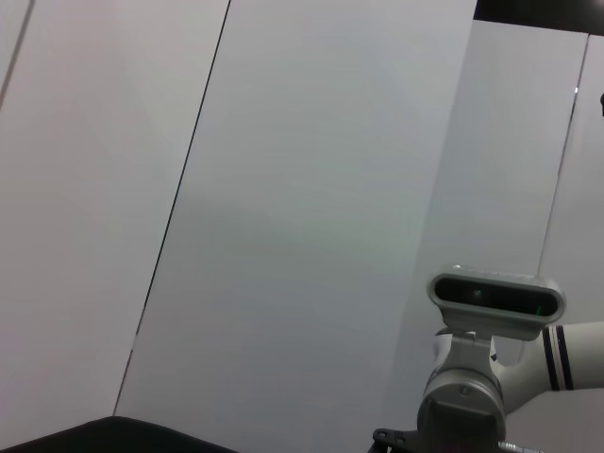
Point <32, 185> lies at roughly 57.5 centimeters from the camera.
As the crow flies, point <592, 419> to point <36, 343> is 109.0 centimeters.
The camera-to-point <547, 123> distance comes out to 124.6 centimeters.
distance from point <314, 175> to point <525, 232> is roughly 63.7 centimeters
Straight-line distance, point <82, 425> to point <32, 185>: 38.4 centimeters.
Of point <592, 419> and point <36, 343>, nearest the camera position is point <36, 343>.
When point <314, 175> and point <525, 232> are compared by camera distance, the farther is point <525, 232>.
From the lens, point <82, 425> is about 79.6 centimeters away.
